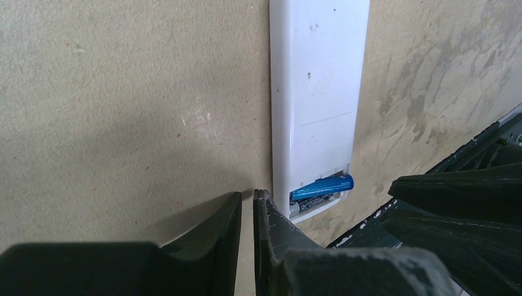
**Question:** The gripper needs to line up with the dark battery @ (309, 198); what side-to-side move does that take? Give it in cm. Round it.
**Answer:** Right by 4 cm

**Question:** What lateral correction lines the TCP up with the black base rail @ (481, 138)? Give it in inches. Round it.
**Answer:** Right by 11 in

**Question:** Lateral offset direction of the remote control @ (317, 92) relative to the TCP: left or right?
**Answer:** Right

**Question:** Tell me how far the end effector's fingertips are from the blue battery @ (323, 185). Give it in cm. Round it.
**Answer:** 5 cm

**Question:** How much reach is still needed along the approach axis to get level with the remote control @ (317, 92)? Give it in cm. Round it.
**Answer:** 3 cm

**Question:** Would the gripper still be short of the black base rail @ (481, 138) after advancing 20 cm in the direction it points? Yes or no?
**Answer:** No

